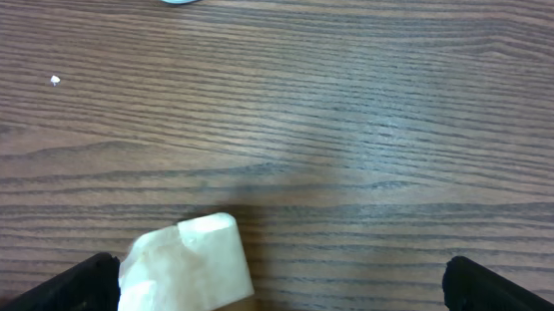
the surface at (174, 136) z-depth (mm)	205
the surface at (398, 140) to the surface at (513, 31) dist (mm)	92
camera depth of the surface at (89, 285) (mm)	80
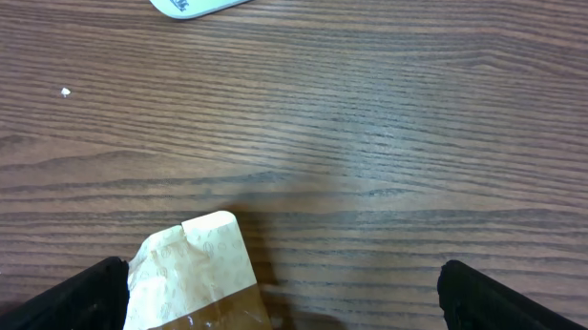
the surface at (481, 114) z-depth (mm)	187
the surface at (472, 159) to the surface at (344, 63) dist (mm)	98
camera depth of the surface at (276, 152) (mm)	196
